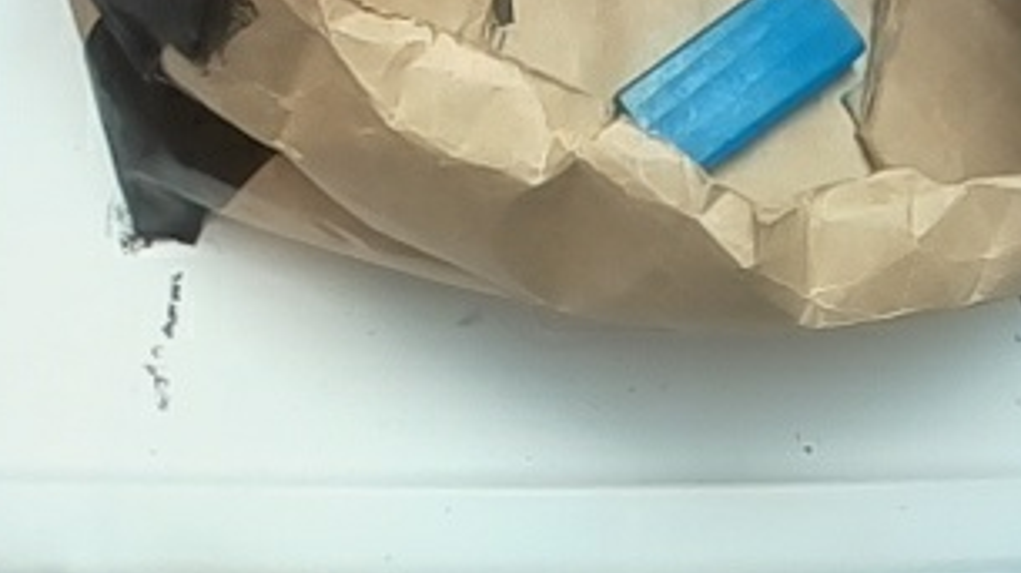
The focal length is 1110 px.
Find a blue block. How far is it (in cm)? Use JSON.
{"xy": [724, 85], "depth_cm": 28.3}
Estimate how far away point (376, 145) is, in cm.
19.4
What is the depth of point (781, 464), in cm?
28.2
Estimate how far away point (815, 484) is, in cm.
28.2
